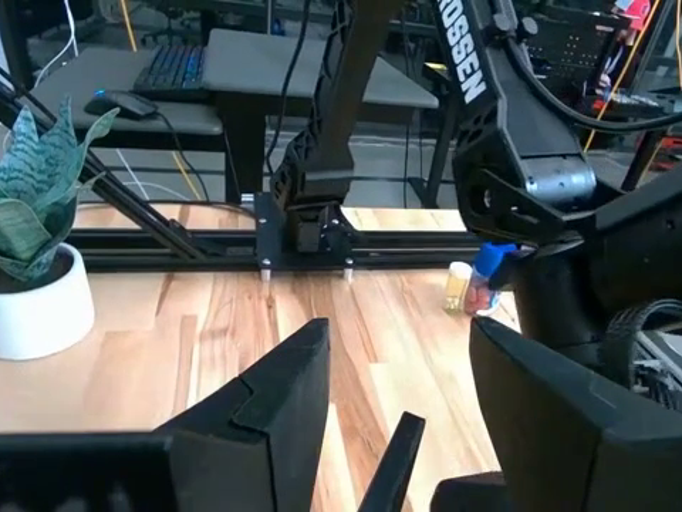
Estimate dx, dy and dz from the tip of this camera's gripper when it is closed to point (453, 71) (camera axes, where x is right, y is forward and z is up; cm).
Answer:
(5.7, 18.6, 13.8)

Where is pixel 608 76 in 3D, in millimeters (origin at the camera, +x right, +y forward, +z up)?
(1278, 2120, 859)

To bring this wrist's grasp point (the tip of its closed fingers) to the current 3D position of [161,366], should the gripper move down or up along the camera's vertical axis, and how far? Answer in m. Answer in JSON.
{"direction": "down", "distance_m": 0.087}

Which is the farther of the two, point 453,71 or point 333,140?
point 333,140

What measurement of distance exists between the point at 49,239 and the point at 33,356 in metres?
0.115

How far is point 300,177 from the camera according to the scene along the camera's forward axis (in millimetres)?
524

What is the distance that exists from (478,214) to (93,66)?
1.087m

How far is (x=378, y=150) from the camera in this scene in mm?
3334

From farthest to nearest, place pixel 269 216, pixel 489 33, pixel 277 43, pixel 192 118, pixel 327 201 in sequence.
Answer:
1. pixel 277 43
2. pixel 192 118
3. pixel 269 216
4. pixel 327 201
5. pixel 489 33

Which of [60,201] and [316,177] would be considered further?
[316,177]

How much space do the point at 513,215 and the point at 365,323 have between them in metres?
0.310

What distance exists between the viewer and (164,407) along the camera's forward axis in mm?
408

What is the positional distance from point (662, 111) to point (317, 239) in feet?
8.106

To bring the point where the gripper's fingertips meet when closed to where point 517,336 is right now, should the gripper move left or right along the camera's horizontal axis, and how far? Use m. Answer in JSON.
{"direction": "right", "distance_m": 0.019}

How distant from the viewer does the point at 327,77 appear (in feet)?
1.533

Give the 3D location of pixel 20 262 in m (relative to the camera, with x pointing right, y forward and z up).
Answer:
(-0.282, 0.416, -0.006)

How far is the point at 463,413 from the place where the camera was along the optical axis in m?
0.434

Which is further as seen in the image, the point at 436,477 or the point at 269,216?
the point at 269,216

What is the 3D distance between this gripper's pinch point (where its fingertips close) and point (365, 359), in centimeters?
38.5

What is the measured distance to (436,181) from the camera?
2.598 meters

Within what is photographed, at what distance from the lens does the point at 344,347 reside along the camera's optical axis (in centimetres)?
49.4

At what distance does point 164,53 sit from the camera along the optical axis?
1160 mm

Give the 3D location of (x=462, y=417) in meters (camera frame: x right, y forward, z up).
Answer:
(0.115, 0.431, -0.153)

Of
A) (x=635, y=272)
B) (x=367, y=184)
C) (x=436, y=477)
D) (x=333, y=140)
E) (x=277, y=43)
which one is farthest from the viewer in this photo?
(x=367, y=184)

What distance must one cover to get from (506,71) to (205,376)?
364 millimetres

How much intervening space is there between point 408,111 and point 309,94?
0.197 metres

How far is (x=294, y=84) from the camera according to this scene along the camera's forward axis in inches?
35.86
